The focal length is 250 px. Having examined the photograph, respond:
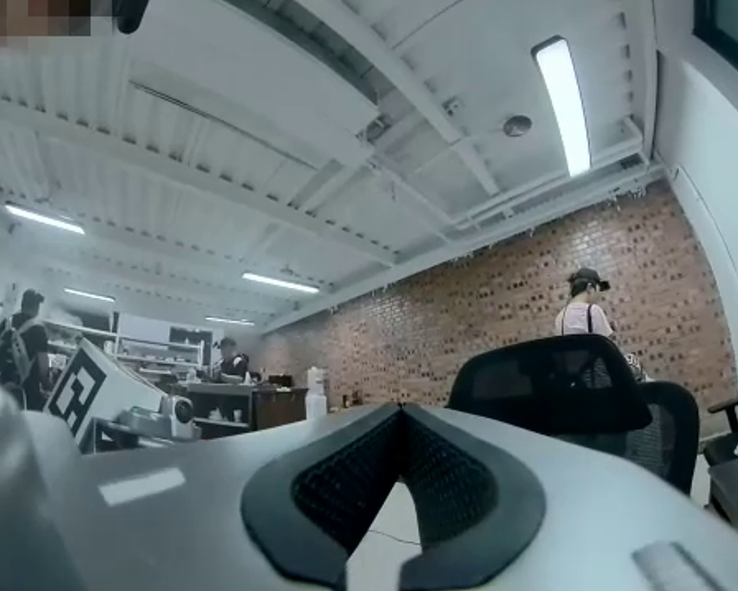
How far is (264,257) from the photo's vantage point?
3.815m

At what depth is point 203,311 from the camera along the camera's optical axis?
5.137 metres

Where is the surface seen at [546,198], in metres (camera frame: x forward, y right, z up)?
(2.132, 1.872, 1.044)

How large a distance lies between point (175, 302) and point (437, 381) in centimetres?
549.0

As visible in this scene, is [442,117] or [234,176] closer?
[442,117]

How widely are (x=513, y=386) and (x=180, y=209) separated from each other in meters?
3.556

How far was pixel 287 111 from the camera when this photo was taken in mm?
1246

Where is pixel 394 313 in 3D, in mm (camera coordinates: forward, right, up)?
(3564, 364, -263)

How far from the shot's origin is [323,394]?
4514 millimetres

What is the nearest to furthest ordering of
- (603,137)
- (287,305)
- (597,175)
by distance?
(603,137)
(597,175)
(287,305)

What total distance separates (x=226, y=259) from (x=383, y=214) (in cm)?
270.5

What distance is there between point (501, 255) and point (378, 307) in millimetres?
2008

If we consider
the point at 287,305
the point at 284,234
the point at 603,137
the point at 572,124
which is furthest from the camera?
the point at 287,305

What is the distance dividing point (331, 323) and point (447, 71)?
13.882 feet

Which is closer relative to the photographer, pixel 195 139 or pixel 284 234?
pixel 195 139

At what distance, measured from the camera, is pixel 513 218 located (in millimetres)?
2393

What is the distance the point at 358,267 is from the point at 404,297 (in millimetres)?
1137

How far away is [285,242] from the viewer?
134.31 inches

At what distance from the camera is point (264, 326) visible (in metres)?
5.433

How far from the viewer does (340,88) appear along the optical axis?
3.714 ft

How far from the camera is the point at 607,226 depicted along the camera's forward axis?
1.661 meters

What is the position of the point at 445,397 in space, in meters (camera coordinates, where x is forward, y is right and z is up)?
(2.712, 0.875, -1.214)

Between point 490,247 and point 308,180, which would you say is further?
point 490,247
